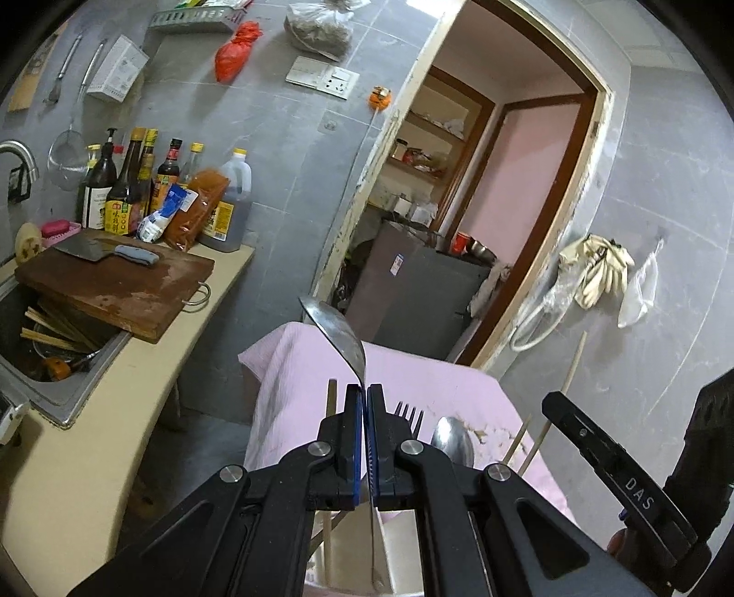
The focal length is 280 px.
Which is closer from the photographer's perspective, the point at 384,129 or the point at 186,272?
the point at 186,272

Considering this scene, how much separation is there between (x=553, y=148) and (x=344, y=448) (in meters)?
1.68

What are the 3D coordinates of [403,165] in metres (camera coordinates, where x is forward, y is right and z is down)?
(1.839, 0.305, -1.138)

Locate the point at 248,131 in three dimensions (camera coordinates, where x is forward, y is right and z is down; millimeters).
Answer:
(556, -288, -478)

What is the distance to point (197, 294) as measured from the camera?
43.0cm

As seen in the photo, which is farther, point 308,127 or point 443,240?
point 443,240

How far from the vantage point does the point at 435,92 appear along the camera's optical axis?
1579 mm

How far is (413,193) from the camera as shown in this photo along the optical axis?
2009mm

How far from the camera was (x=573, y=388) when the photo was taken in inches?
29.72

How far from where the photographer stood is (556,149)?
39.67 inches

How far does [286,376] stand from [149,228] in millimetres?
484

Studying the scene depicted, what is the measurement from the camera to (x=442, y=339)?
58.08 inches

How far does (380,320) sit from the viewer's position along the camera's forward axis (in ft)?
4.47

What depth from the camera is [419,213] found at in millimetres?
1911

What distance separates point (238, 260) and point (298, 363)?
362 mm

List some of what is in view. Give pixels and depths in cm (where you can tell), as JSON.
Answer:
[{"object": "fork", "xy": [417, 425]}, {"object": "sink", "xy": [95, 381]}, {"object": "metal spoon", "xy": [337, 331]}, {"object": "doorway", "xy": [481, 206], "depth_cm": 161.8}]

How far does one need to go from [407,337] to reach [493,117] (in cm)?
178.5

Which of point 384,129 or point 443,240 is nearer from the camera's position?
point 384,129
